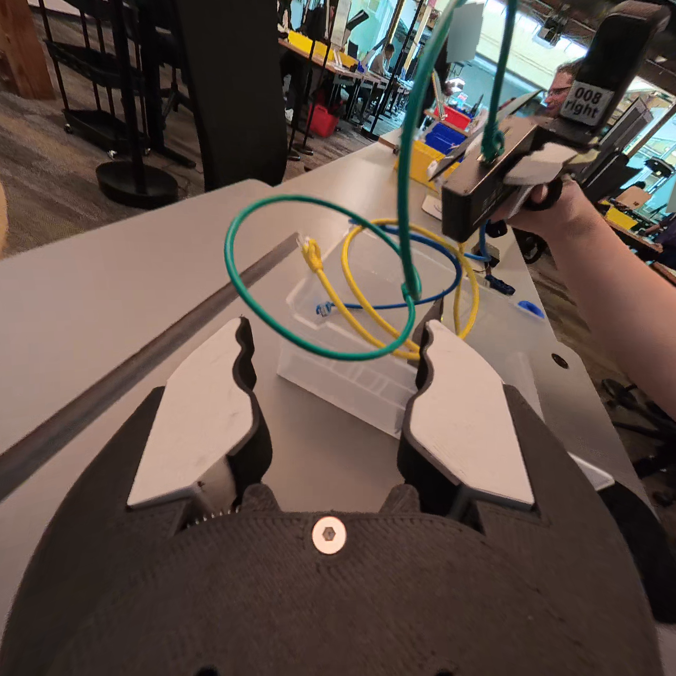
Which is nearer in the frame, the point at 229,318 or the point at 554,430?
the point at 229,318

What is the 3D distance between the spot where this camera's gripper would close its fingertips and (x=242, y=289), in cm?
5.2

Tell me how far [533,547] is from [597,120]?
40.7 cm

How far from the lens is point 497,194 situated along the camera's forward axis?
25.9 centimetres

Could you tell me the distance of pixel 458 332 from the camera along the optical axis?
0.997ft

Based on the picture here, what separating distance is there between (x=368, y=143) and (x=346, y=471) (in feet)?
17.625

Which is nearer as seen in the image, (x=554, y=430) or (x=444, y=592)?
(x=444, y=592)

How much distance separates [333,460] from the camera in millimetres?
250

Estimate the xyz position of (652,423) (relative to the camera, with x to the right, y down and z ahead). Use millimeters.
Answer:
(2117, 572, 1908)

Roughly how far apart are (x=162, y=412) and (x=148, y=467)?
0.017 meters

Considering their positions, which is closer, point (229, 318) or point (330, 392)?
point (330, 392)

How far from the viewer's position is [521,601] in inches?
1.67

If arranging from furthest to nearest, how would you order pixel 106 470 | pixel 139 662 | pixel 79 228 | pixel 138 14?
pixel 138 14 > pixel 79 228 > pixel 106 470 > pixel 139 662

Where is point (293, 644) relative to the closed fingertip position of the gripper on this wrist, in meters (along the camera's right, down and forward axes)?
(-0.006, 0.051, -0.105)

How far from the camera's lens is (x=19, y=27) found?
1.632 meters

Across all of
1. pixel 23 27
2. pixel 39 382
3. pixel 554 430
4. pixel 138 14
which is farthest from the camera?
pixel 23 27

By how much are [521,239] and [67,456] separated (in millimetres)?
2174

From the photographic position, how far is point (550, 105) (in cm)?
116.8

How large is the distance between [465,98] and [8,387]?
648.9cm

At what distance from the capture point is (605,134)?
119.9 centimetres

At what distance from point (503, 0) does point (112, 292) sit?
663.1 centimetres

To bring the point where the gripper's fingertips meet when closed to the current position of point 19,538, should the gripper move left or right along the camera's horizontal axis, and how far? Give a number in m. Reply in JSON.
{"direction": "left", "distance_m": 0.175}

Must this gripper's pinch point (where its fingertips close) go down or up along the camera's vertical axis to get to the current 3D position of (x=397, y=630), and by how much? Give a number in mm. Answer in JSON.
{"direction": "down", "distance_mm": 50}

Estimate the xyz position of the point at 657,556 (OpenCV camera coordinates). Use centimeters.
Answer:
(32.0, 21.9, 28.4)

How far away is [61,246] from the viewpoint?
295 millimetres

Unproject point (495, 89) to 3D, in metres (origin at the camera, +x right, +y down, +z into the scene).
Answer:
(0.105, -0.166, 0.189)

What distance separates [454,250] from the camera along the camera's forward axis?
29.0 centimetres
